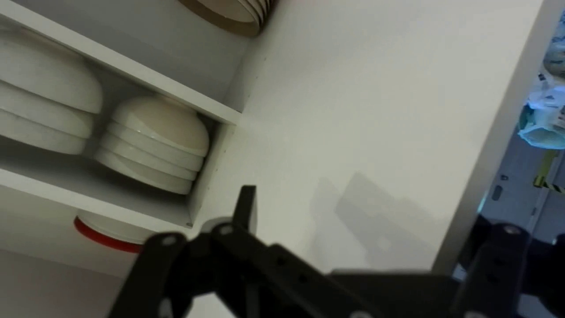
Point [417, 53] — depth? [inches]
7.0 inches

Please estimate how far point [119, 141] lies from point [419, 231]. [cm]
52.4 centimeters

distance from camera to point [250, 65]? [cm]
60.7 centimeters

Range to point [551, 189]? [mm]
3668 millimeters

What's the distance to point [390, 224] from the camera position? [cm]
14.9 centimeters

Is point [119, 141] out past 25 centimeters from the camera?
Yes

